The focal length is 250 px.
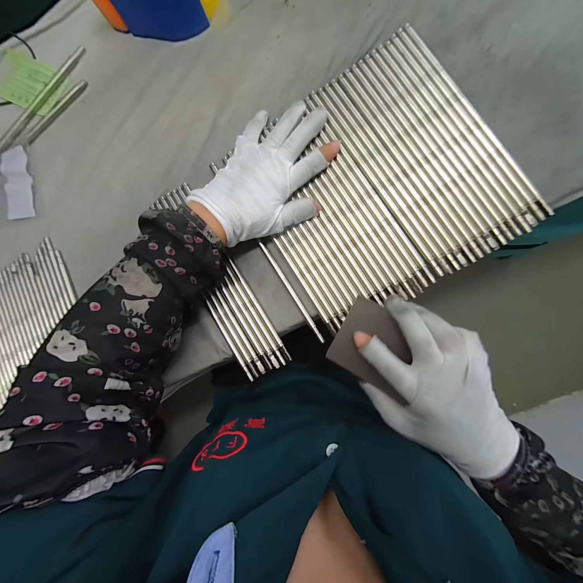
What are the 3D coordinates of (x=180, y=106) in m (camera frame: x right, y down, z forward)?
(-0.136, -0.226, 0.303)

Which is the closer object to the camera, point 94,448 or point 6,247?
point 94,448

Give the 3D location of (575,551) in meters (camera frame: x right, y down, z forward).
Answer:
(0.217, 0.198, 0.189)

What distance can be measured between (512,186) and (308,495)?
1.030 ft

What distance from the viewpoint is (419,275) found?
9.71 inches

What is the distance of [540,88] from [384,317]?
0.880 ft

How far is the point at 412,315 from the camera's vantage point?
8.18 inches

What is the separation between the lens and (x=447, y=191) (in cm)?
24.4

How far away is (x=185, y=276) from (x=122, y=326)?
0.061 metres

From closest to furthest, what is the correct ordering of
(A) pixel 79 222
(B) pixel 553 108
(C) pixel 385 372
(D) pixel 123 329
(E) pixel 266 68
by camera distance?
1. (D) pixel 123 329
2. (C) pixel 385 372
3. (B) pixel 553 108
4. (E) pixel 266 68
5. (A) pixel 79 222

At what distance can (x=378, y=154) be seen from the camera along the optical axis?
0.258 metres

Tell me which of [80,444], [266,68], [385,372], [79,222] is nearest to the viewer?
[80,444]

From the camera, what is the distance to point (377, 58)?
0.856 ft

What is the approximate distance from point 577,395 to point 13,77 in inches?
64.04

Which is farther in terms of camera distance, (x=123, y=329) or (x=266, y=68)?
(x=266, y=68)

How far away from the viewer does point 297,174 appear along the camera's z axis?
0.822 ft

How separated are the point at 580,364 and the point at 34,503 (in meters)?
1.704

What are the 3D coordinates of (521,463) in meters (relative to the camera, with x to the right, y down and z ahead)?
(0.186, 0.139, 0.201)

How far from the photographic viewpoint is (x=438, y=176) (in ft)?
0.807

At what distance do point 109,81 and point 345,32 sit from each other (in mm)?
301

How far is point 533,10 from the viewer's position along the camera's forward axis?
9.54 inches

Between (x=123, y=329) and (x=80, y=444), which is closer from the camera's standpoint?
(x=80, y=444)

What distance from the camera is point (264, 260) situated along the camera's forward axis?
0.915 ft
